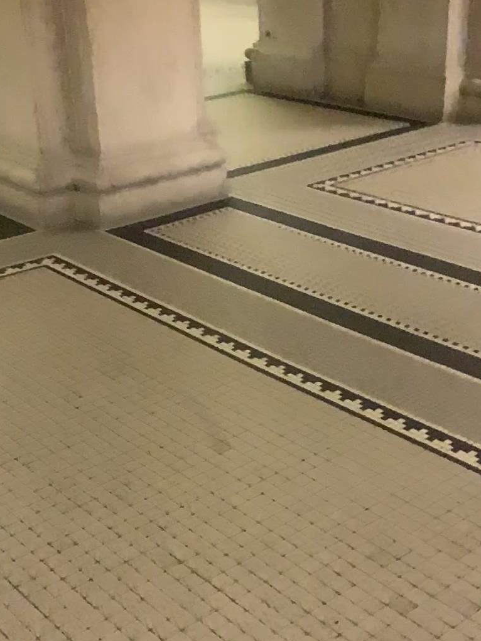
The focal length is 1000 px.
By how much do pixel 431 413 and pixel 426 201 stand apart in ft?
6.46

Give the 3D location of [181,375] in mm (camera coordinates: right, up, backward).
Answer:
(-178, -165, -2987)

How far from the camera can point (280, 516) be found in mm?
2280

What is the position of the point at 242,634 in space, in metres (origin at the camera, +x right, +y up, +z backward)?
(0.00, -0.61, -1.90)

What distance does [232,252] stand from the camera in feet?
13.1

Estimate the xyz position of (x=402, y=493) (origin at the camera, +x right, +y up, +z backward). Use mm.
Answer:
(387, -411, -2351)

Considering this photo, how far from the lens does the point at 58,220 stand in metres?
4.37

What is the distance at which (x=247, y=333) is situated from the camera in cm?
327

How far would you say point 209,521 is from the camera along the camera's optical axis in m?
2.27

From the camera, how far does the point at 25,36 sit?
13.8ft

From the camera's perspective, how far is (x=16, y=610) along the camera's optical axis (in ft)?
6.54

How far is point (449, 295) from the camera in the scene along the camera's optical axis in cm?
349

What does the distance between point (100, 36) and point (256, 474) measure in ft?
7.96

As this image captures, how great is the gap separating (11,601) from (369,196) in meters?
3.00

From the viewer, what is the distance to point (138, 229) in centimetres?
429
